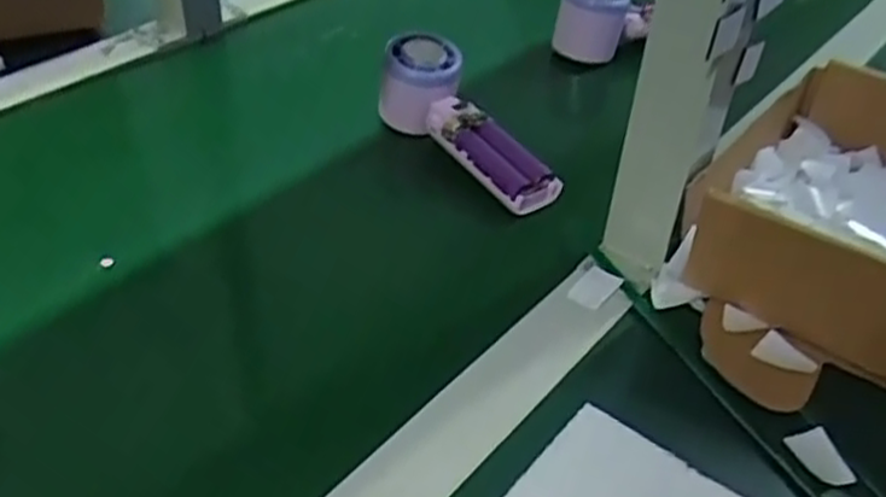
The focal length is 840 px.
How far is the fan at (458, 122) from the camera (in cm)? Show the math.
Opposite edges: (390, 39), (526, 215)
Physical size: about 15.4 cm
Apparent size = sqrt((526 - 390)^2 + (215 - 39)^2) = 222 px
Distance from the camera = focal length * physical size / apparent size = 840 * 15.4 / 222 = 58.3 cm
